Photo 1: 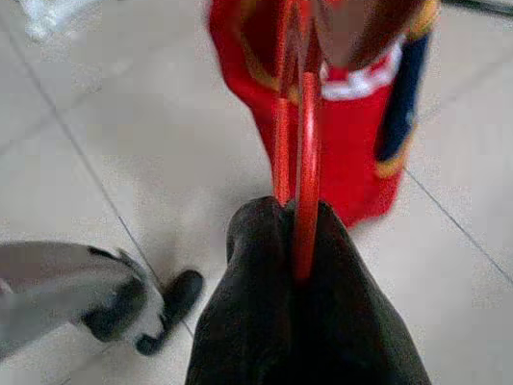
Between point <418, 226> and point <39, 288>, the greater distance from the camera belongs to point <418, 226>.
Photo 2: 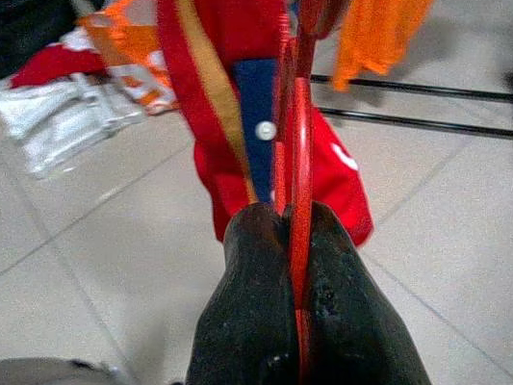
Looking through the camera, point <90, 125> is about 46.5in away.
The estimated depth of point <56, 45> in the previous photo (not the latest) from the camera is 39.8in.
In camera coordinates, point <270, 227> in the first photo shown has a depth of 3.0in.
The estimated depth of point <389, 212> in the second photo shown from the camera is 35.6in.
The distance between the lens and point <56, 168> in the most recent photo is 45.3in.
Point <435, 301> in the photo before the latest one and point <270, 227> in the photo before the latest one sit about 29.1in from each other.
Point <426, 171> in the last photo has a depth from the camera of 37.2in.
